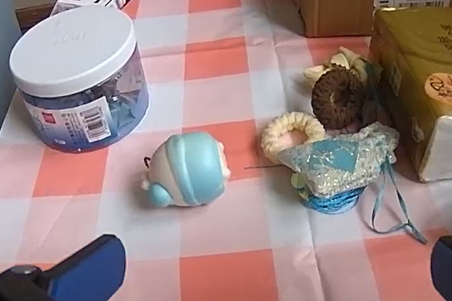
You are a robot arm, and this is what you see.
Which way would you flick the pale blue squishy toy, left or right from the camera's view, to shrink its gap to the brown scrunchie located at (338,93)?

right

Would the brown scrunchie located at (338,93) be left of centre in a horizontally flipped copy of this image?

yes

If the camera image were flipped horizontally, on which side of the pale blue squishy toy would the cream scrunchie located at (292,122) appear, right or left?

left

